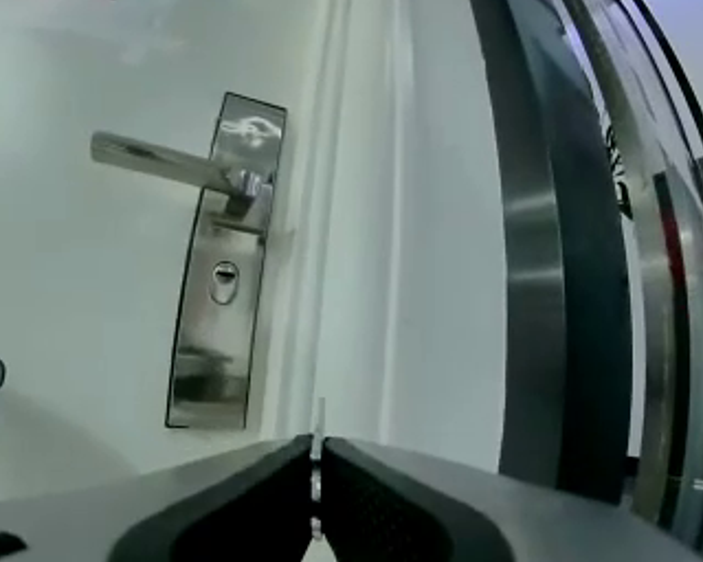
<question>Checking: how far is the spot at column 192, row 358 from my camera right now, in centimeters? Just the number.</question>
<answer>25.9</answer>
<question>Checking: how far is the spot at column 418, row 444 from my camera right now, in centimeters? Just the number.</question>
<answer>31.9</answer>
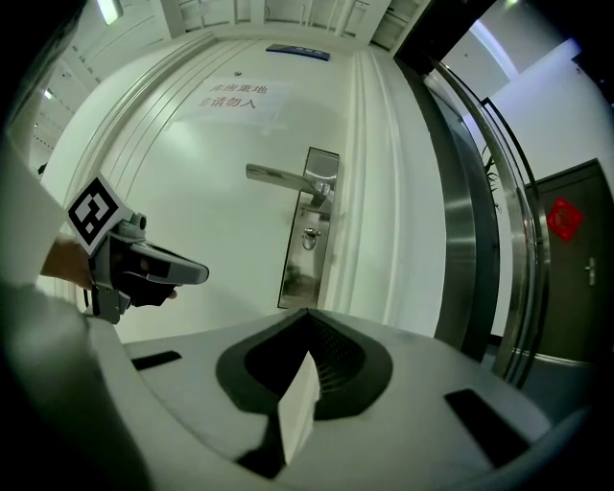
<question>Checking: how far is the handle at column 282, row 175 from my camera right now, in centimeters? Just the number.</question>
<answer>20.0</answer>
<question>Checking: how far is the key at column 309, row 234 from my camera right now, in centimeters? Just the number.</question>
<answer>26.0</answer>
